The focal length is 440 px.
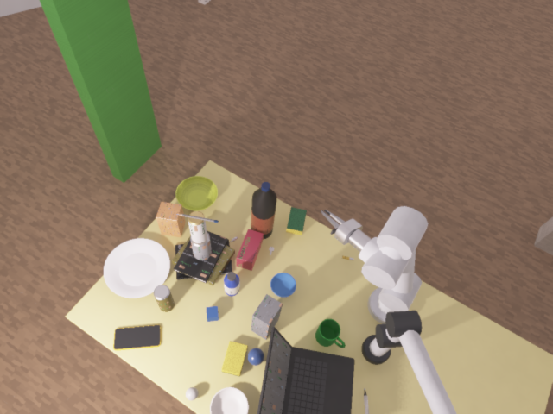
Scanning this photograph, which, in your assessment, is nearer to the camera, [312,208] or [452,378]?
[452,378]

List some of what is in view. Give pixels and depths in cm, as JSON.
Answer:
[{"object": "sponge", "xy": [296, 221], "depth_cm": 172.7}, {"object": "box", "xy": [170, 219], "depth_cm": 158.0}, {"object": "can", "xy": [201, 248], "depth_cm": 150.8}]

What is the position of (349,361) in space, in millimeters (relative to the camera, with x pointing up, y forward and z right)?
(-525, 1484, 247)

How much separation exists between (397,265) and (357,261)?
1.585ft

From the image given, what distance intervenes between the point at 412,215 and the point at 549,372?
2.827 feet

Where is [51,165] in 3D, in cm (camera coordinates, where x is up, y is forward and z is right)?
(24.5, 256.0, -131.4)

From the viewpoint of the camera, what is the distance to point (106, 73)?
1.967m

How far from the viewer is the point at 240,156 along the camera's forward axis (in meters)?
2.696

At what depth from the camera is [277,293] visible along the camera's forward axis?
159.3cm

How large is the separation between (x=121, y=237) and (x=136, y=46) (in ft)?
3.224

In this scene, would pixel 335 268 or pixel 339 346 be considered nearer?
pixel 339 346

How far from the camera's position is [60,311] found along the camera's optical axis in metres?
2.123

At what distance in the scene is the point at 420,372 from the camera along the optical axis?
1.190m

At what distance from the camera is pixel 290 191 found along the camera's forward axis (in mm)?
2590

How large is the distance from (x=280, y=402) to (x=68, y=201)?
1713 mm

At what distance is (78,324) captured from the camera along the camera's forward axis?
1.493m

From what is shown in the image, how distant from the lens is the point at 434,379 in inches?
46.25

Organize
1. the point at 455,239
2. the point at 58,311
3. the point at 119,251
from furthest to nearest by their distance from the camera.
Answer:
the point at 455,239
the point at 58,311
the point at 119,251
